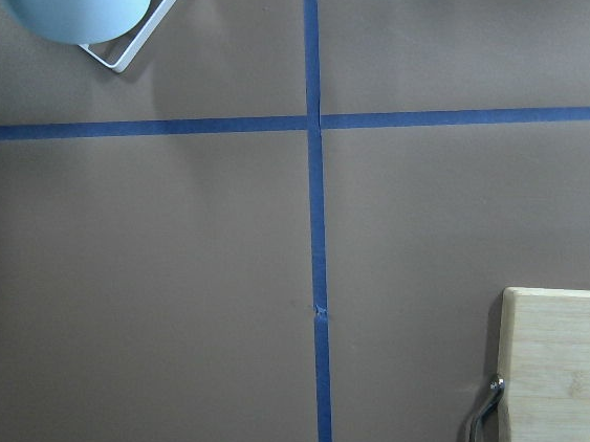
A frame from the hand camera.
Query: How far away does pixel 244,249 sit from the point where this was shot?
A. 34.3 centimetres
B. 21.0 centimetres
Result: A
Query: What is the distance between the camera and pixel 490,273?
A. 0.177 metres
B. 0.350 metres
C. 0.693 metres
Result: B
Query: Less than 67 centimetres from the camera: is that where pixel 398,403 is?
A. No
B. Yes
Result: B
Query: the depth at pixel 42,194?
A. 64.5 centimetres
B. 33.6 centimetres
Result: B
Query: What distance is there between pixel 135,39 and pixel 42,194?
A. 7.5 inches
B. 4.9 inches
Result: B
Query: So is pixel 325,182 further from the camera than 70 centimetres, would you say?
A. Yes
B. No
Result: B
